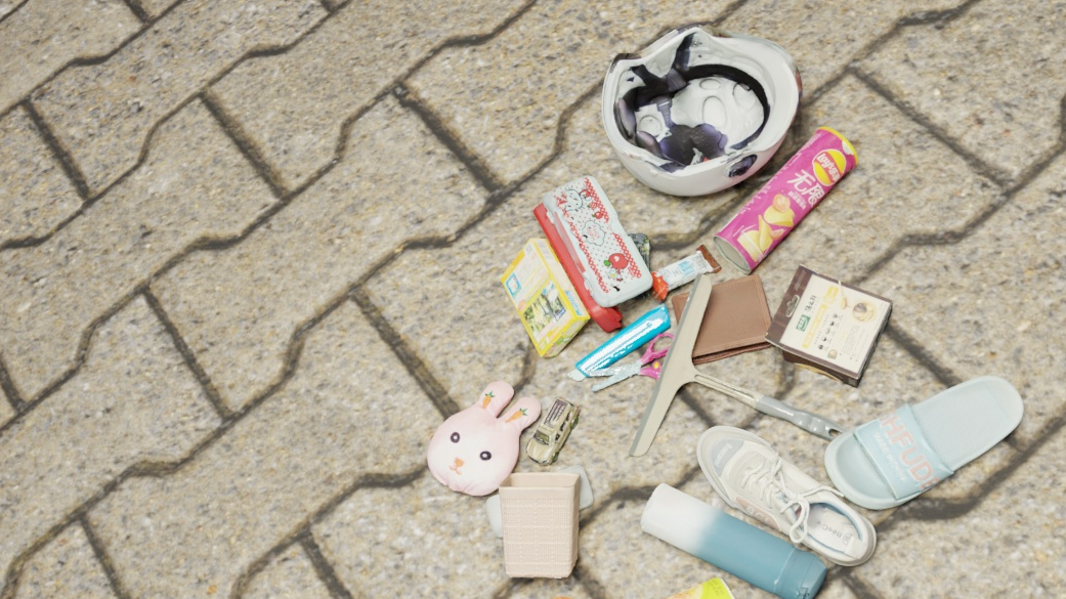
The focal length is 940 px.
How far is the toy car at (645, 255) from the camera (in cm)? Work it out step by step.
Edges: (636, 232), (649, 289)
True size parallel to the image plane ≈ 7.9 cm
Size in pixels = √((649 - 636)² + (289 - 232)²) = 58 px
Distance = focal length × true size / size in pixels = 940 × 7.9 / 58 = 128.0 cm
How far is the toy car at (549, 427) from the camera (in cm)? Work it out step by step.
Edges: (569, 401), (535, 462)
True size parallel to the image plane ≈ 9.0 cm
Size in pixels = √((569 - 535)² + (462 - 401)²) = 70 px
Distance = focal length × true size / size in pixels = 940 × 9.0 / 70 = 120.9 cm
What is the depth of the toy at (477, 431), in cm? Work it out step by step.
Edges: (509, 384), (451, 490)
True size parallel to the image plane ≈ 15.7 cm
Size in pixels = √((509 - 451)² + (490 - 384)²) = 121 px
Distance = focal length × true size / size in pixels = 940 × 15.7 / 121 = 122.0 cm
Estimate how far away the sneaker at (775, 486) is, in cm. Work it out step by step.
Edges: (699, 438), (870, 557)
True size parallel to the image plane ≈ 24.3 cm
Size in pixels = √((870 - 699)² + (557 - 438)²) = 208 px
Distance = focal length × true size / size in pixels = 940 × 24.3 / 208 = 109.8 cm
